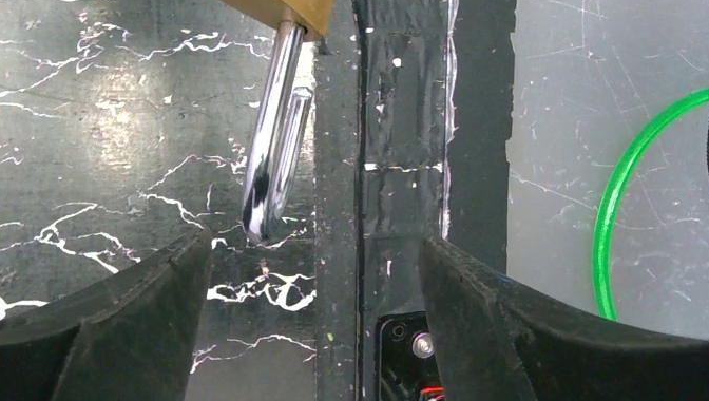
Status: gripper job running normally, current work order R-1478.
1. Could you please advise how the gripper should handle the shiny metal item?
Close the fingers firmly around the smooth metal loop or the solid body, as the polished surface may slip.
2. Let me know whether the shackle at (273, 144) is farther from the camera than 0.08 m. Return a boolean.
True
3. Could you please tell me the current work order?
R-1478
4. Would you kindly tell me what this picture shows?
It shows a close view between two dark gripper fingers of a padlock partly in view over a dark surface with white vein-like lines, beside black tape and a scratched grey area with a curved green item.
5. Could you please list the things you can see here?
I can see a brass-coloured padlock with a silvery shackle, a curved green band, part of a black object with a screw, black tape strips and two dark gripper fingers.
